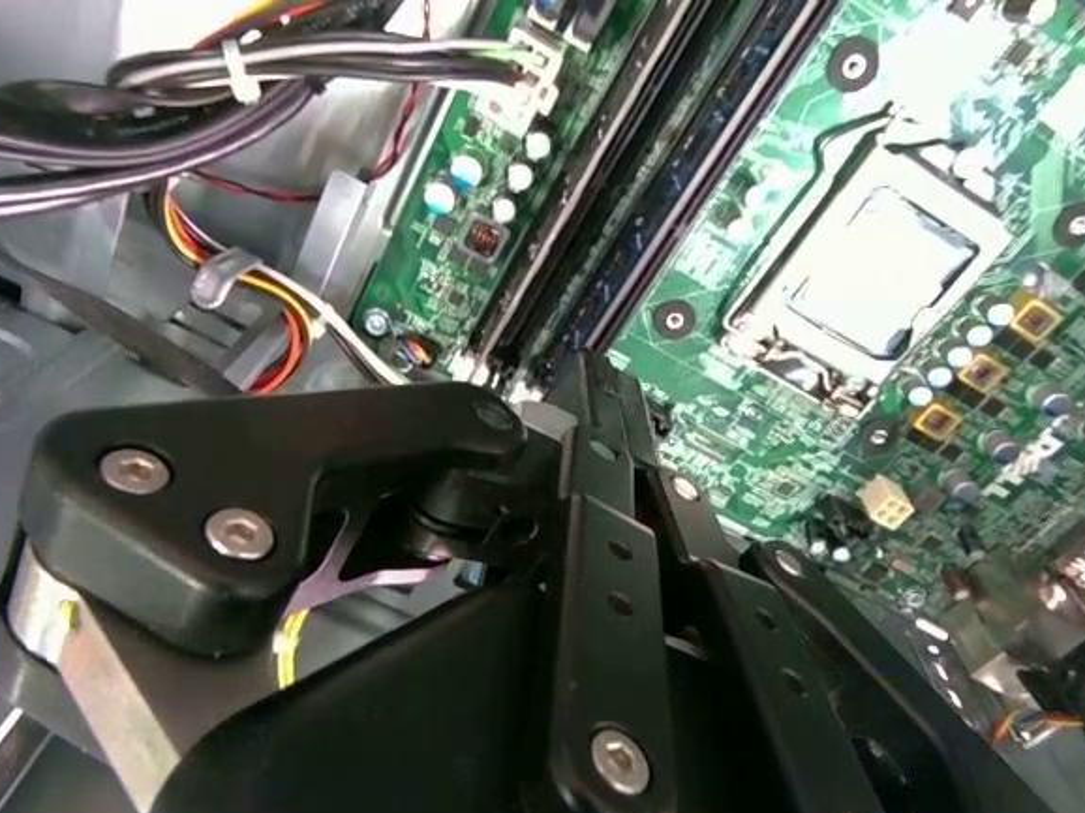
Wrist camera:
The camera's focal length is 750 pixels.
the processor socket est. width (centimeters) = 5
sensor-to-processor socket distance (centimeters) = 19
